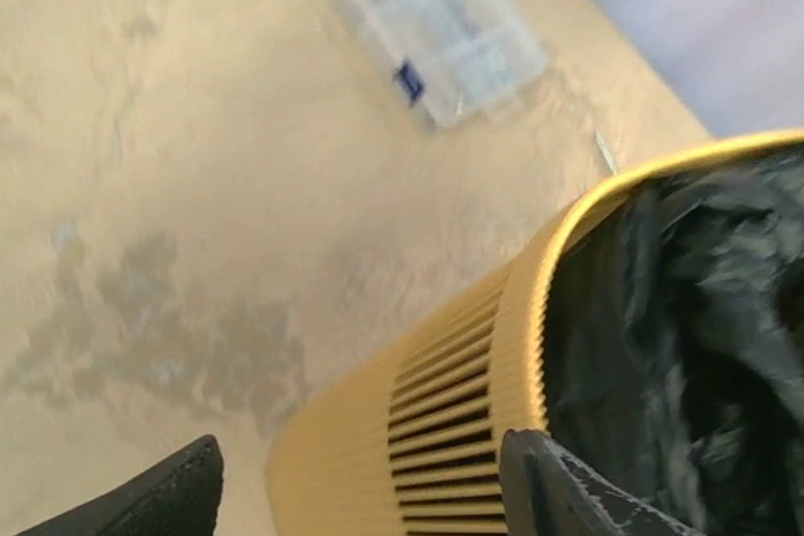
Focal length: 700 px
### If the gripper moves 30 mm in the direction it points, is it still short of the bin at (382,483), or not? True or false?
True

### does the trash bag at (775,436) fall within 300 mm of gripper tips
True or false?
True

